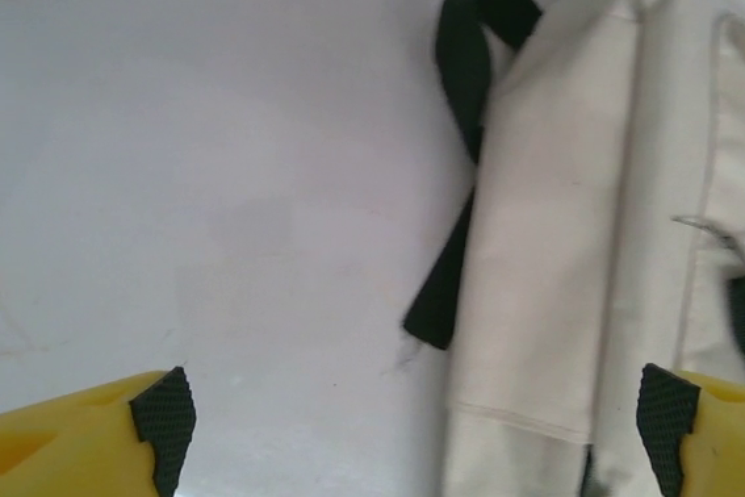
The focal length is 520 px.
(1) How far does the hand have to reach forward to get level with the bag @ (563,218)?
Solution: Approximately 11.3 cm
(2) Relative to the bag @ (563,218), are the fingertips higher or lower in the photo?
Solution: Lower
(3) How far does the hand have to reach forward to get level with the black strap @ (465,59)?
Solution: Approximately 14.2 cm
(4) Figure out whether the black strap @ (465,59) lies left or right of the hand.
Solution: Right
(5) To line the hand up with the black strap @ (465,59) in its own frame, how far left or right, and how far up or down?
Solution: Right 2.1 cm / up 3.5 cm
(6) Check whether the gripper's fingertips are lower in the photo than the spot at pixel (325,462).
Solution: No
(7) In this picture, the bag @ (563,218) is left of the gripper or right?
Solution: Right
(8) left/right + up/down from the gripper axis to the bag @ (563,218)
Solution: Right 6.0 cm / down 2.2 cm
